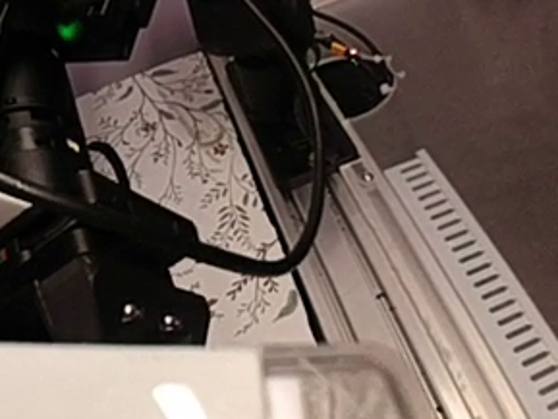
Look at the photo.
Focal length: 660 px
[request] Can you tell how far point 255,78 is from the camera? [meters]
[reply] 0.539 m
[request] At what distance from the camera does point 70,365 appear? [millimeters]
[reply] 79 mm
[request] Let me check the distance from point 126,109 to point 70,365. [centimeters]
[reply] 60.4 cm
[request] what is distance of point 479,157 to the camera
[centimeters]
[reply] 49.5 cm
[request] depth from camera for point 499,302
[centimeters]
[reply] 40.4 cm
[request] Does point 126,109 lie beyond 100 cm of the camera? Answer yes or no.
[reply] No
